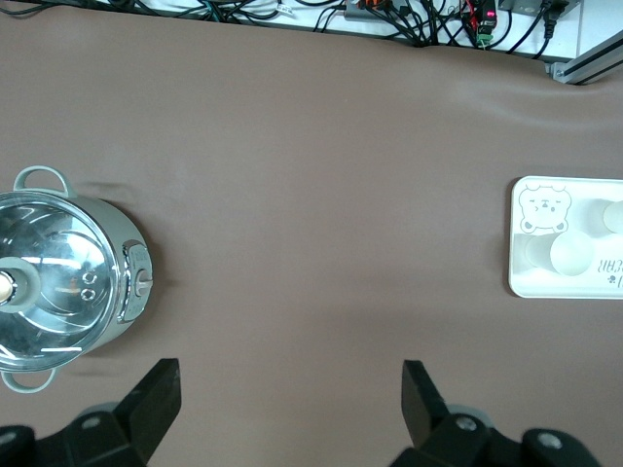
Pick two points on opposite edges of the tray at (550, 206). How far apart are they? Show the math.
True size ≈ 22.0 cm
Edge pixels: (566, 178), (566, 298)
Size in the image = 298 − 178 = 120 px
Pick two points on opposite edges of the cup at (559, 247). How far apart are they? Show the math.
True size ≈ 6.2 cm
Edge pixels: (559, 233), (559, 272)
Size in the image = 272 − 233 = 39 px
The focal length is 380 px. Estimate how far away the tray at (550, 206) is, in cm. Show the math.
Depth = focal length × true size / size in the image = 380 × 22.0 / 120 = 69.7 cm
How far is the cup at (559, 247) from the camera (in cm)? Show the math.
Depth = focal length × true size / size in the image = 380 × 6.2 / 39 = 60.4 cm
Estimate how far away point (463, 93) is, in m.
0.676
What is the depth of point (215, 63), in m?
0.642
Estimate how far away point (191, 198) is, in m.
0.642
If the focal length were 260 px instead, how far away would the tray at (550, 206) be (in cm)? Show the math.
Depth = focal length × true size / size in the image = 260 × 22.0 / 120 = 47.7 cm
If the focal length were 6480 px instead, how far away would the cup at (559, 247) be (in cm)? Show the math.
Depth = focal length × true size / size in the image = 6480 × 6.2 / 39 = 1030.2 cm
